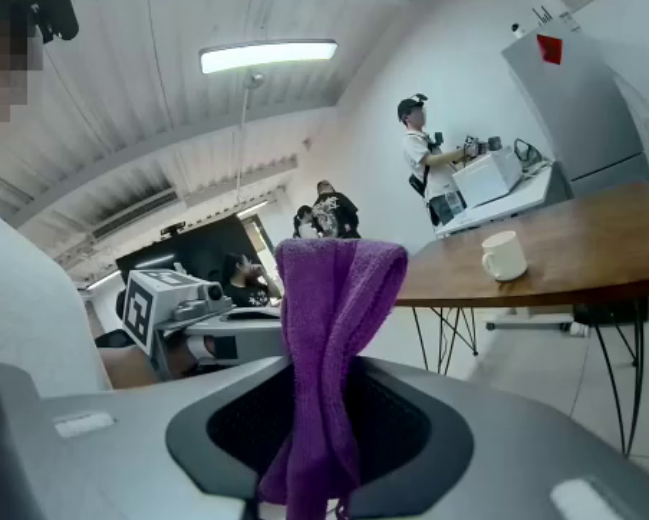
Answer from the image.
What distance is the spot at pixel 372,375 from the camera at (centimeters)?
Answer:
8 cm
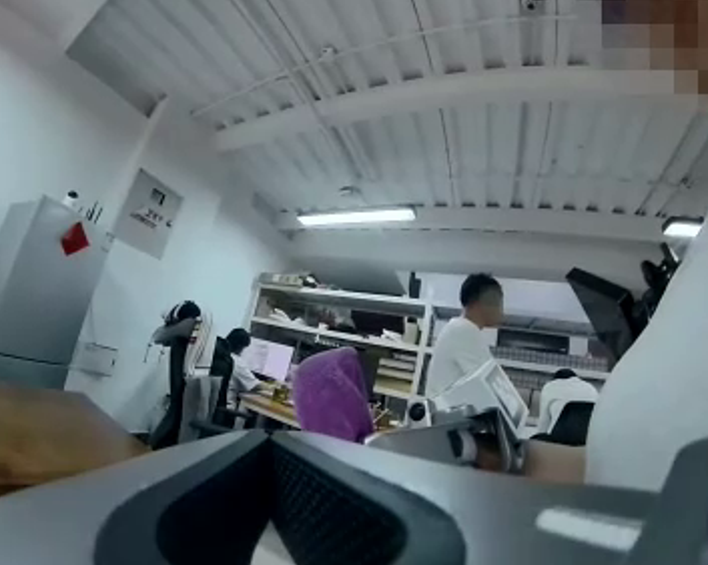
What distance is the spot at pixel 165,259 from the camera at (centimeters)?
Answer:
225 cm
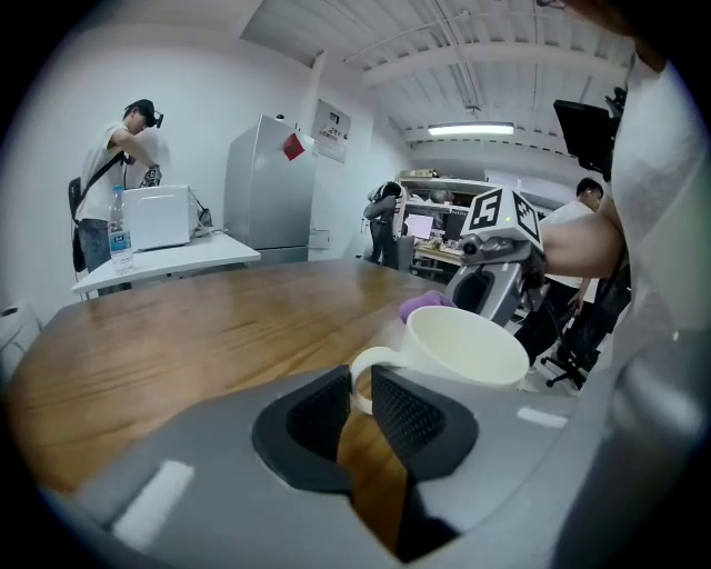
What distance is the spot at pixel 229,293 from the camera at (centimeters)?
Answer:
29 cm
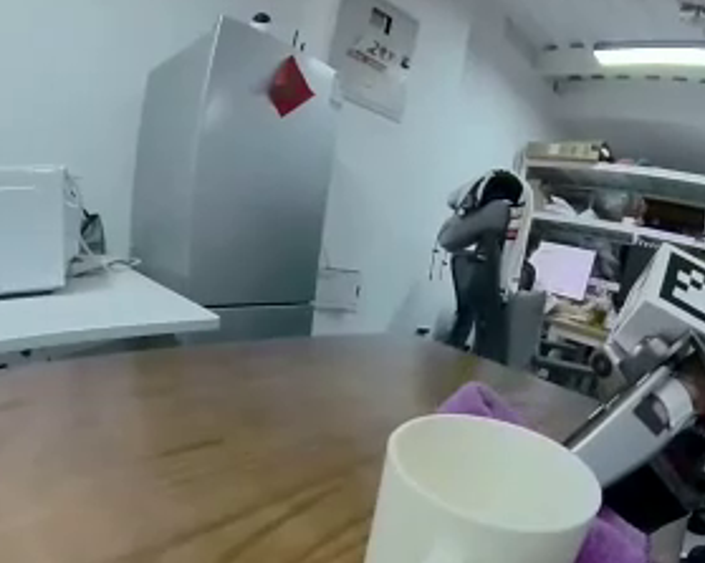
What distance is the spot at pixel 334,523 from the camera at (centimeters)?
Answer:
21 cm
